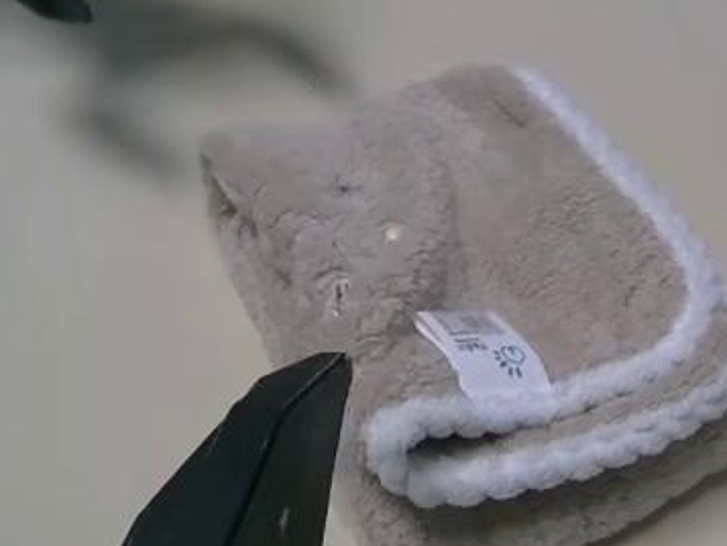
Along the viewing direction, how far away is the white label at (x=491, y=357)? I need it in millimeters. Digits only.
199
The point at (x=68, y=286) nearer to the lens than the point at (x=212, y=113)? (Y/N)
Y
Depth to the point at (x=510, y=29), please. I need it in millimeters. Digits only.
377
